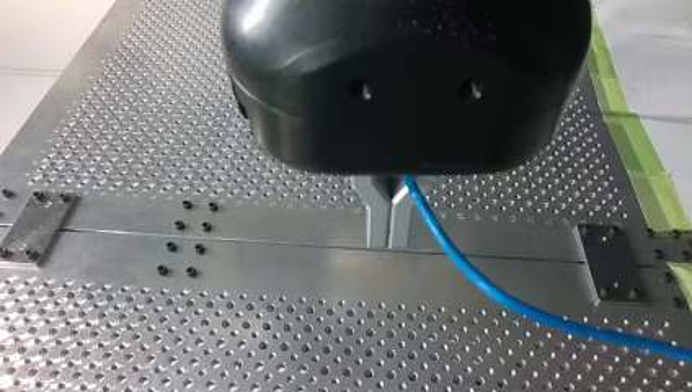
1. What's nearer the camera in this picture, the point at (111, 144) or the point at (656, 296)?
point at (656, 296)
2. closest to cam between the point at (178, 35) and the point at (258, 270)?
point at (258, 270)
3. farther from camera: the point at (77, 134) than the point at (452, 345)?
Yes.
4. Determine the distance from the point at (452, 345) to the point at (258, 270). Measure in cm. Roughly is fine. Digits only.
21
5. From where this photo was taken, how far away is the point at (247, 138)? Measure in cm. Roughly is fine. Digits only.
66
